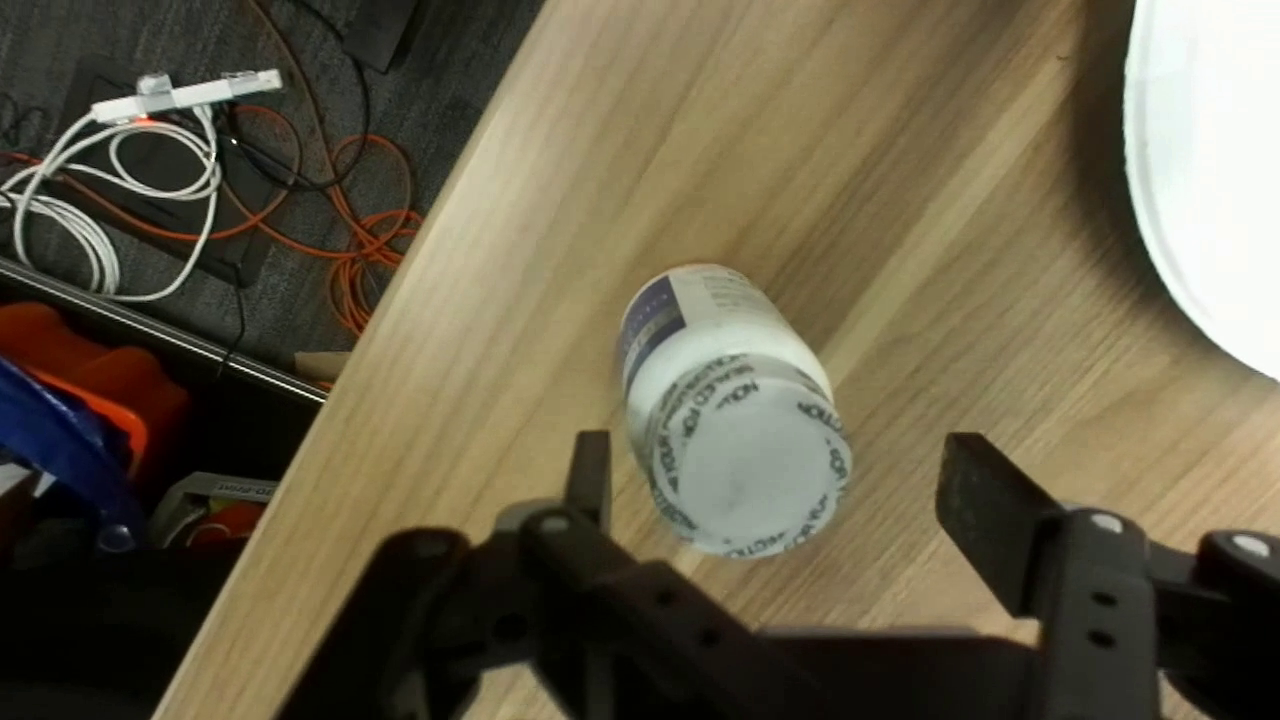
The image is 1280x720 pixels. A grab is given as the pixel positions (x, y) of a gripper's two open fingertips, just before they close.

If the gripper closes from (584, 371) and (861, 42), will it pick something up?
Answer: No

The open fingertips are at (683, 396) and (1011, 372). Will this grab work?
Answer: No

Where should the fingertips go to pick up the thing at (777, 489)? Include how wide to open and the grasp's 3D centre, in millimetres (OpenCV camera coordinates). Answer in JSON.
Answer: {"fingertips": [[592, 450], [864, 342]], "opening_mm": 66, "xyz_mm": [19, 8, 167]}

